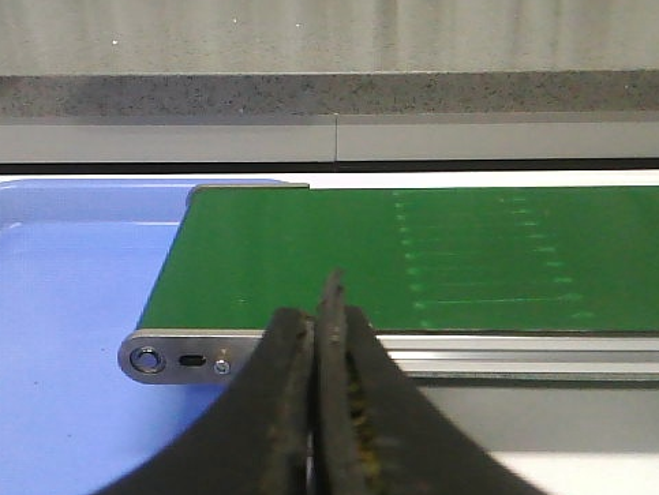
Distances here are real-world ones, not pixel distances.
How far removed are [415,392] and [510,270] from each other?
273 millimetres

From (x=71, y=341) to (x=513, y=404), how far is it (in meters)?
0.253

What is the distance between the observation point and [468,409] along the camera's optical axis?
1.062 feet

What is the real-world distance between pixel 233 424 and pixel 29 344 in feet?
1.191

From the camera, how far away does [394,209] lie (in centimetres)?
40.9

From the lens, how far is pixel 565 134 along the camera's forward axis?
0.610 metres

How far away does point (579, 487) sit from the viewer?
31.3cm

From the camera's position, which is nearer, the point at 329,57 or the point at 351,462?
the point at 351,462

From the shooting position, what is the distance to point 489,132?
0.609m

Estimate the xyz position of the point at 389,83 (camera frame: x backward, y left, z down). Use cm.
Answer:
(-57.6, -5.3, -14.3)

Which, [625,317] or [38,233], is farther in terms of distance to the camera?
[38,233]

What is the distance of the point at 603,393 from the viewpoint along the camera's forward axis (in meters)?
0.322

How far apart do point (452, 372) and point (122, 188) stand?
0.323m

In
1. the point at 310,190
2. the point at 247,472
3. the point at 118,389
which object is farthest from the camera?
the point at 310,190

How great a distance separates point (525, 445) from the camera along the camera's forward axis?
0.335m

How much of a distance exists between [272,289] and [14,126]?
1.273ft

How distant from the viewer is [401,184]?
604 mm

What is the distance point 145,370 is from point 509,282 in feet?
0.592

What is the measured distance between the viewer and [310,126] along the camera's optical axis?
1.979 ft

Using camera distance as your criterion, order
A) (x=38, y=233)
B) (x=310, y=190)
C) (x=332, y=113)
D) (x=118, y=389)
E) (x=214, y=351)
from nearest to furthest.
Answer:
(x=214, y=351)
(x=118, y=389)
(x=310, y=190)
(x=38, y=233)
(x=332, y=113)

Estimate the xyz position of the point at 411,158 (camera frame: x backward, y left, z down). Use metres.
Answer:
(-0.624, -0.077, -0.083)

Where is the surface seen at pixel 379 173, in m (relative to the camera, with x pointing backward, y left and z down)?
(-0.628, -0.048, -0.070)
